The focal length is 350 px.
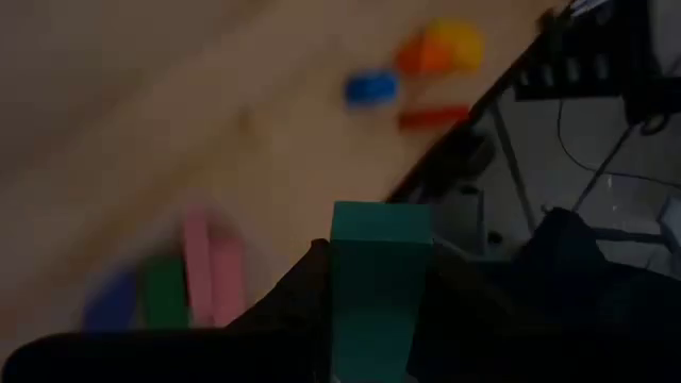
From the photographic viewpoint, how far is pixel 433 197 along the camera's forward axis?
360mm

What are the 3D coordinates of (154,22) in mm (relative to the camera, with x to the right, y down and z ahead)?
(-118, -108, 214)

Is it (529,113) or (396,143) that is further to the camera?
(529,113)

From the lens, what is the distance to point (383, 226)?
8.4 cm

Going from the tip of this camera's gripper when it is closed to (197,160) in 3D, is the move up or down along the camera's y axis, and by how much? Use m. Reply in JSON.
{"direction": "up", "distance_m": 0.043}

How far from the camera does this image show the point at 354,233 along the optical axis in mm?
82

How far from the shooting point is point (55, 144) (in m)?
0.198

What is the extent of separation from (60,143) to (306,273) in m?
0.205

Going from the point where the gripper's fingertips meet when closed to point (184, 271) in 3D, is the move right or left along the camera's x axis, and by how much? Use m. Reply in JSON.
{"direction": "left", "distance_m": 0.120}

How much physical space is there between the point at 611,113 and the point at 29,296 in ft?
10.163

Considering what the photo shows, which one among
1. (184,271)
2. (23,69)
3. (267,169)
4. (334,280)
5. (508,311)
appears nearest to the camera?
(508,311)

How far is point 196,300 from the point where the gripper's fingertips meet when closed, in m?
0.175

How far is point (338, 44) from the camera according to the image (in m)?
0.286

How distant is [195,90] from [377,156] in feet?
0.549

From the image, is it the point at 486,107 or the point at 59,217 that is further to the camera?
the point at 486,107

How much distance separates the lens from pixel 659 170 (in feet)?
9.236

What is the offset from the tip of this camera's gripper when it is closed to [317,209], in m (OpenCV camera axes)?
(-0.032, -0.006, 0.193)

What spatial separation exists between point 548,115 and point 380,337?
7.598 feet

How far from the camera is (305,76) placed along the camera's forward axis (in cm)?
27.5

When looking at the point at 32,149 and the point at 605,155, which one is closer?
the point at 32,149

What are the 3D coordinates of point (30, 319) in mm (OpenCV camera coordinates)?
(-188, 75, 205)

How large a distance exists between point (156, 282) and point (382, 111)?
0.762ft

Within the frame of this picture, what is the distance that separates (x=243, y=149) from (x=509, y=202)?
6.462 ft

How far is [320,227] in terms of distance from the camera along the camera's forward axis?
308 mm

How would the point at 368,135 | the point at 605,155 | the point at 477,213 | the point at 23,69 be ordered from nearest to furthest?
the point at 23,69 < the point at 368,135 < the point at 477,213 < the point at 605,155

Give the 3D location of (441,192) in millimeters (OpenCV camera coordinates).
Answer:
(101, -3, 355)

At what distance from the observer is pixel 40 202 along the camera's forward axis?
0.653 feet
